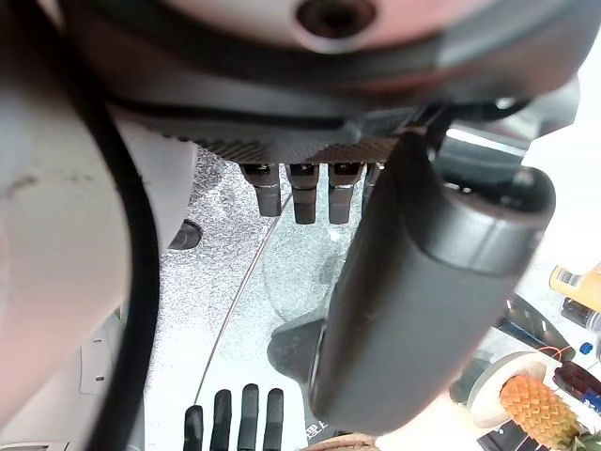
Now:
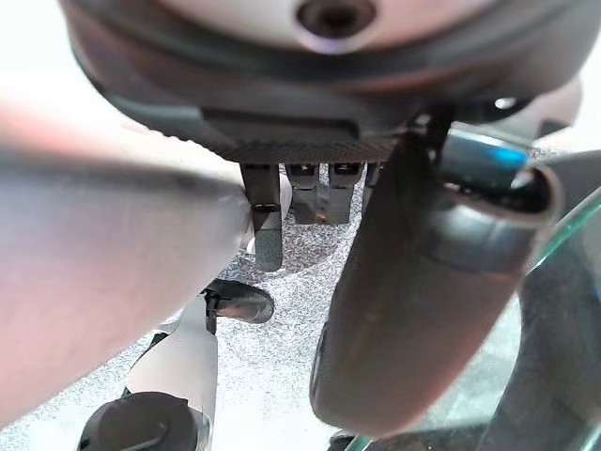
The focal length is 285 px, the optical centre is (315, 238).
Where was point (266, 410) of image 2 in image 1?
[211, 322]
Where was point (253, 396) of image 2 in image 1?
[197, 313]
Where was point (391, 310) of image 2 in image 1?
on the gripper
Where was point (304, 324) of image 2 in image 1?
[231, 245]
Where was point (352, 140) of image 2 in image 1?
on the gripper
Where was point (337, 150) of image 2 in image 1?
on the gripper
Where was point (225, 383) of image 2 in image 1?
[170, 308]
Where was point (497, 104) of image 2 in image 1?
on the gripper
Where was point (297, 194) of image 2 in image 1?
on the gripper
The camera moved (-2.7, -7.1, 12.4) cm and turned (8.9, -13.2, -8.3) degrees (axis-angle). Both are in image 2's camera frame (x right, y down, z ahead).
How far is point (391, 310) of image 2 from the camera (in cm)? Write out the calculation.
Same point in image 1: it moves with the camera, so can't triangulate
Estimated depth ≈ 6.6 cm
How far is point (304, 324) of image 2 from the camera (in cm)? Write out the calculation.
Same point in image 1: (231, 245)
Lens distortion: small
Without the rotation = (231, 245) rotated by (-8.9, 13.2, 8.3) degrees = (295, 281)
Parallax in y = 281 - 324 = -43 px
Pixels from centre = 281 - 238 = 43 px
Depth = (focal length × move down - pixels from centre × move ahead) / parallax = (285 × (-7.1) - 43 × 12.4) / (-43) = (-2023.5 - 533.2) / (-43) = -2556.7 / (-43) = 59.5 cm
